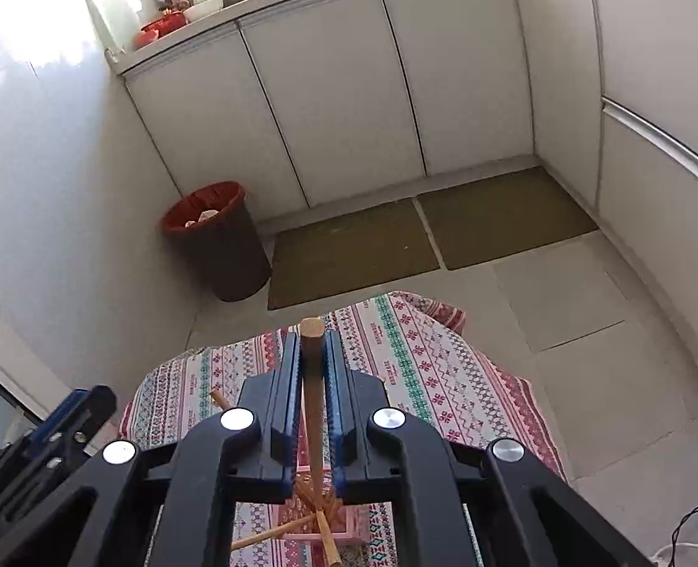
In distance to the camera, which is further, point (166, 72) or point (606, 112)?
point (166, 72)

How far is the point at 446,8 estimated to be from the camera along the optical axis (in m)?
0.838

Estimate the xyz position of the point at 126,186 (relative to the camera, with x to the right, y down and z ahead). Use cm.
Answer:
(-59.5, -25.4, 87.6)

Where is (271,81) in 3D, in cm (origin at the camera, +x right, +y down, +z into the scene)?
(-21.1, -57.1, 95.8)

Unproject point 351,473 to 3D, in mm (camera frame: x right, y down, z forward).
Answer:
(1, 38, 70)

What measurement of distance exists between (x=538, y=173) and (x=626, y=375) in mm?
814

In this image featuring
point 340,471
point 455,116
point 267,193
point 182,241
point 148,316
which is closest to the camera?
point 340,471

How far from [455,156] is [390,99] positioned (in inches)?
11.57

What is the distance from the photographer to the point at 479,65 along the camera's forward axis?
3.126ft

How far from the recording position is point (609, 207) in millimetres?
796

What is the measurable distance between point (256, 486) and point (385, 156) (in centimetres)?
117.9

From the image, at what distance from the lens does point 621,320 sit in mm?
721

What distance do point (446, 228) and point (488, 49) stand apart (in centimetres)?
56.9

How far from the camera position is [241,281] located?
3.630ft

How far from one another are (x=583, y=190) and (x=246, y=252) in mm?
992

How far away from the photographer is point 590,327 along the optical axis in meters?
0.746

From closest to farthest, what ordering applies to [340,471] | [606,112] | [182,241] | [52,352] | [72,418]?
[340,471]
[72,418]
[52,352]
[606,112]
[182,241]

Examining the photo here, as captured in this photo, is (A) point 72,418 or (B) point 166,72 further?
(B) point 166,72

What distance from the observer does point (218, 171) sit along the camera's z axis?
1.137m

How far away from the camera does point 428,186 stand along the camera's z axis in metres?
1.247

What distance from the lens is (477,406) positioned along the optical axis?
447mm

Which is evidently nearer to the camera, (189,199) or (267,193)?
(189,199)

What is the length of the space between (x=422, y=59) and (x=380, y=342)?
0.834 metres
